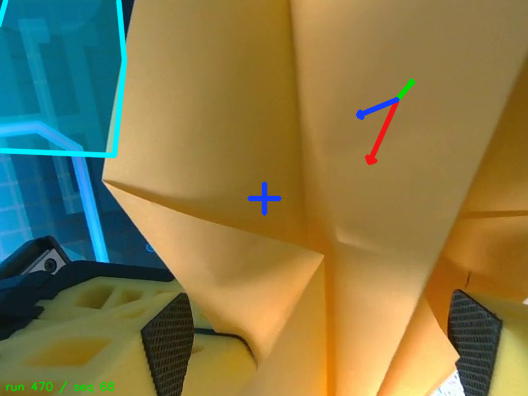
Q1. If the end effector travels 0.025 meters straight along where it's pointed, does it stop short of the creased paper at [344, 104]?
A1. no

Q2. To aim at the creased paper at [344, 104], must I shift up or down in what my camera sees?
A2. up

